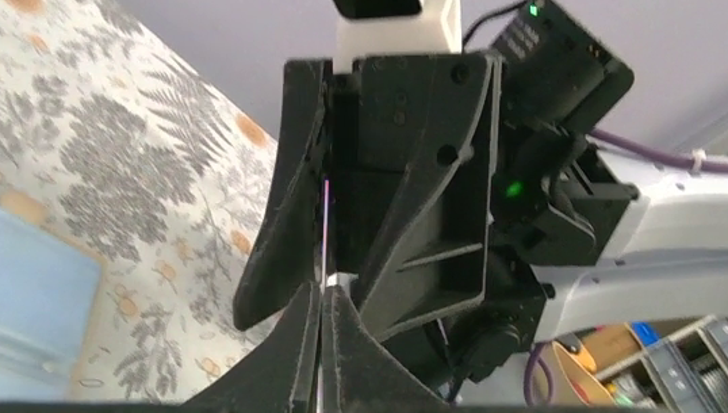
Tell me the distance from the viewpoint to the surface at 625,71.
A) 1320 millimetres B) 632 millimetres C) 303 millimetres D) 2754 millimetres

C

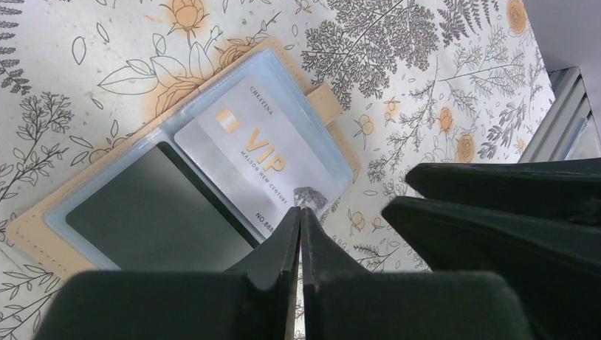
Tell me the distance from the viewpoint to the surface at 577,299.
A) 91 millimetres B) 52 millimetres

A

